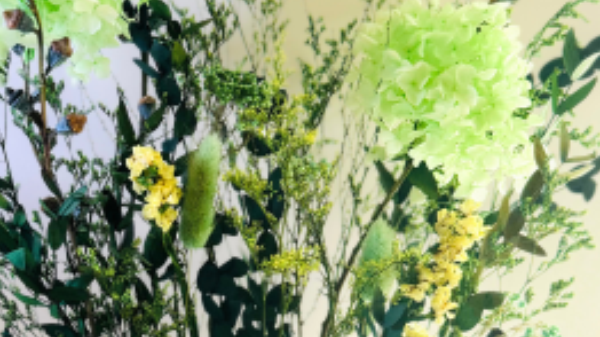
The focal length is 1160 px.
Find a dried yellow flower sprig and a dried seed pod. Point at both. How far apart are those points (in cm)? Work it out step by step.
Dried yellow flower sprig: at (447, 260), depth: about 54.9 cm
Dried seed pod: at (200, 193), depth: about 51.7 cm
Difference across the image: about 12.0 cm
Depth difference = 54.9 - 51.7 = 3.2 cm
Distance = sqrt(difference across the image^2 + depth difference^2) = sqrt(12.0^2 + 3.2^2) = 12.4 cm
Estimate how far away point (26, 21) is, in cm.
48.2
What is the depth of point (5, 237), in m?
0.53
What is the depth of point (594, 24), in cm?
66.0
